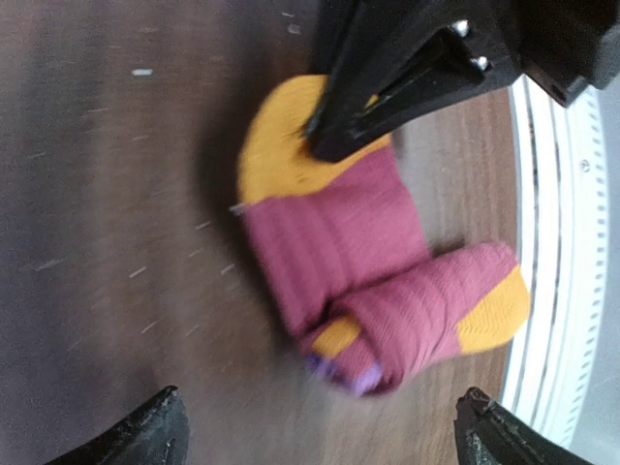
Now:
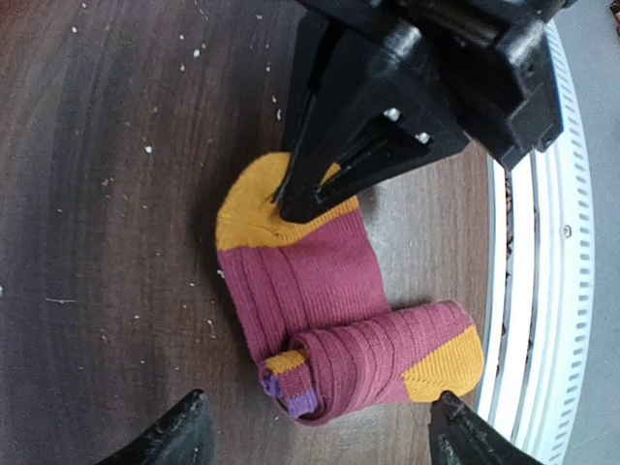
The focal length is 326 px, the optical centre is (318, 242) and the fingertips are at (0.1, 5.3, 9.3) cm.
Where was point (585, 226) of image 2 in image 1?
[599, 163]
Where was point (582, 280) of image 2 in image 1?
[600, 217]
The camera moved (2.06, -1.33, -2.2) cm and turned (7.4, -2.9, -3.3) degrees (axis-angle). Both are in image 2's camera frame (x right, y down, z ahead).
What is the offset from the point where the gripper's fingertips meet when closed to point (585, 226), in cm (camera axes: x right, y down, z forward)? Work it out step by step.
In image 1: (599, 163)
Lens distortion: too large to triangulate
Depth by eye ~ 20.9 cm
Right of the camera ~ 22.3 cm
Down from the camera ~ -1.4 cm
From the fingertips = (right, down, depth) - fingertips = (22.3, -1.4, 20.9) - (0.1, 5.3, 9.3) = (22.2, -6.7, 11.6) cm
Would the fingertips close on that exact spot? no
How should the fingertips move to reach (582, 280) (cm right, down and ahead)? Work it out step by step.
In image 1: (600, 217)
Lens distortion: too large to triangulate
Depth by eye ~ 20.5 cm
Right of the camera ~ 21.6 cm
Down from the camera ~ 3.1 cm
From the fingertips = (right, down, depth) - fingertips = (21.6, 3.1, 20.5) - (0.1, 5.3, 9.3) = (21.5, -2.2, 11.2) cm
Would the fingertips close on that exact spot? no
